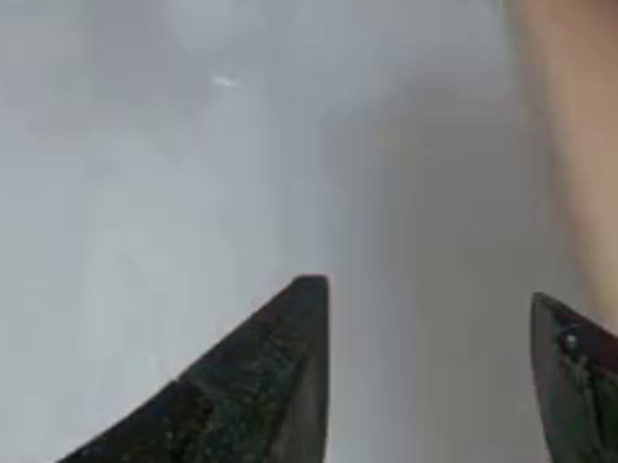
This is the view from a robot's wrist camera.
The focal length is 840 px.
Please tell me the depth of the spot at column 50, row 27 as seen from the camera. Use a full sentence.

The distance from the camera to the spot at column 50, row 27 is 404mm.

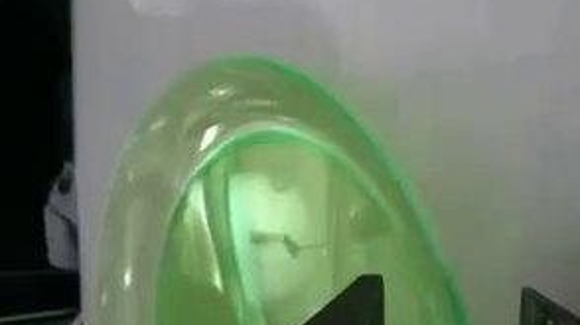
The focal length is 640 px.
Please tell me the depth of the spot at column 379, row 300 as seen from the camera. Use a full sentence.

The distance from the camera to the spot at column 379, row 300 is 93mm.

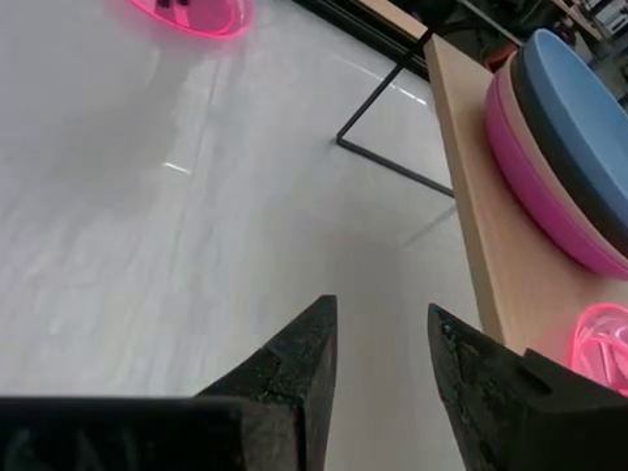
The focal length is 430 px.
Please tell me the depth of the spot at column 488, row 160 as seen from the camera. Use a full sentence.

The distance from the camera to the spot at column 488, row 160 is 282mm.

